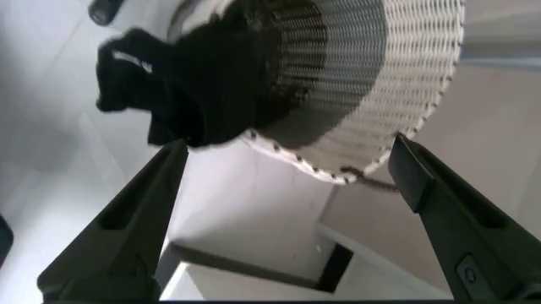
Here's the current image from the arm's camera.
Of pixel (430, 21) and pixel (319, 261), the one sitting further away is pixel (319, 261).
distance from pixel (166, 274) to pixel (503, 199) is roughly 0.958 meters
Comparing pixel (390, 261) with pixel (166, 274), the nearer to the camera is pixel (166, 274).
The direct distance between pixel (319, 261) and pixel (425, 98) works out to 0.901 meters.
